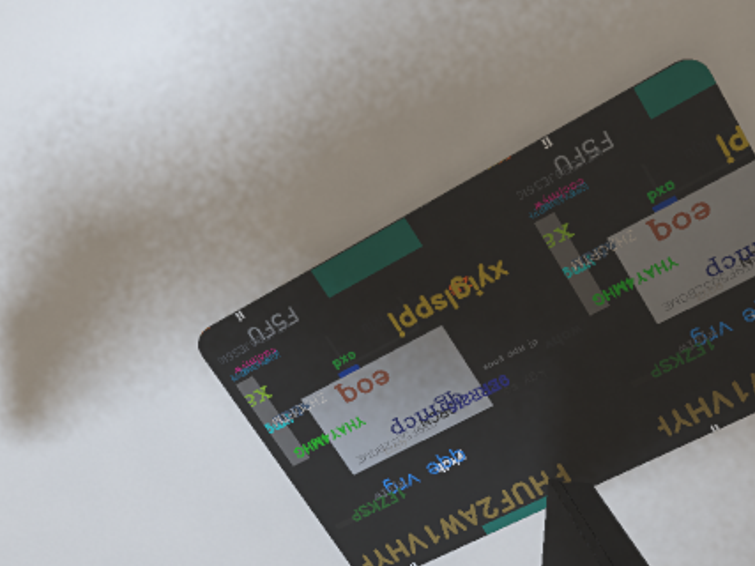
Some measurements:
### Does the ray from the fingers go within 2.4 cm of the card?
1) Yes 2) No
2

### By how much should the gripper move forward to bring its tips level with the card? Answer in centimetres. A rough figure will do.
2 cm

